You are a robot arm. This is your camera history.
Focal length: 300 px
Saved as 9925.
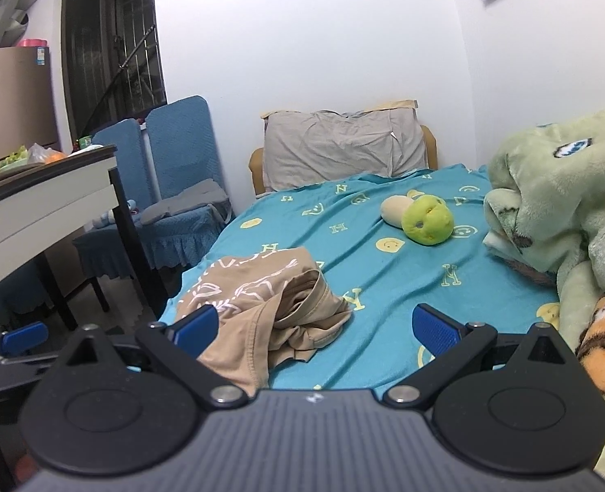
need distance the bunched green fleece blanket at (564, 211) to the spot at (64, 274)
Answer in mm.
~2122 millimetres
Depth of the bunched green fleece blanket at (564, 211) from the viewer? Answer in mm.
~279 millimetres
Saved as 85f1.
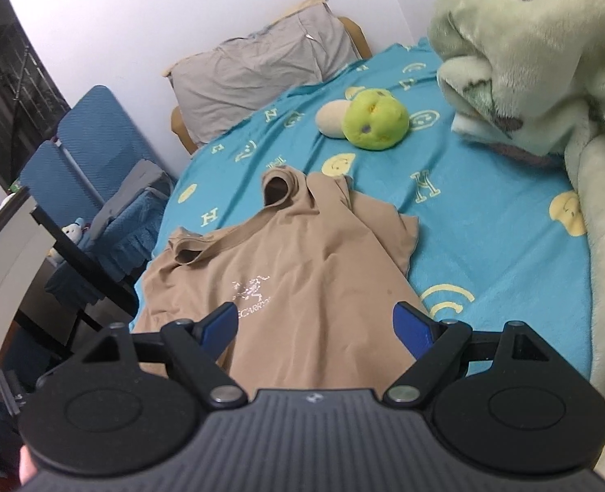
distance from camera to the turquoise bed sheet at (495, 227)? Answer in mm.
~298 millimetres
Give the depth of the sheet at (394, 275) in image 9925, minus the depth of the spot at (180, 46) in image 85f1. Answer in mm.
-446 millimetres
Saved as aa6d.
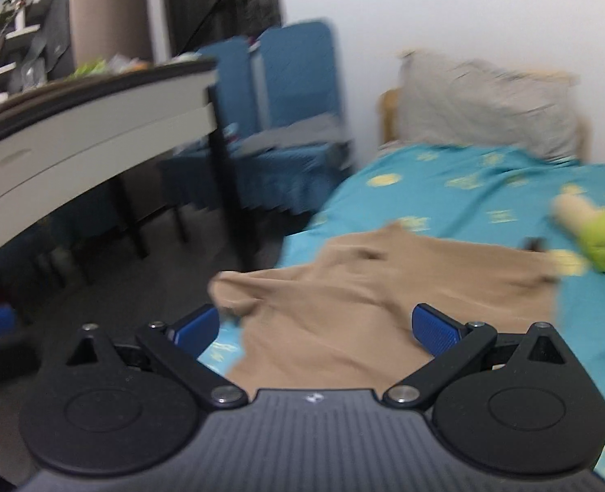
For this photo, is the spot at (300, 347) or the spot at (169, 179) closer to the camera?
the spot at (300, 347)
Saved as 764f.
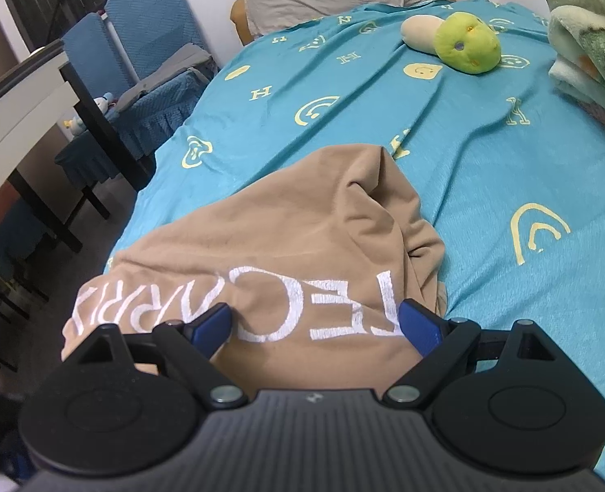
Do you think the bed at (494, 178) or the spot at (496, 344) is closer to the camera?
the spot at (496, 344)
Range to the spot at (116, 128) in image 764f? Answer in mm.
~922 millimetres
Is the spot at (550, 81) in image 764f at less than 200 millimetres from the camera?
nope
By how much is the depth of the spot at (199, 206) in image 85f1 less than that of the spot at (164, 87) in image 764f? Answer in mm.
169 millimetres
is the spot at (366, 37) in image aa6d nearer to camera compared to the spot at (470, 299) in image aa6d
nope
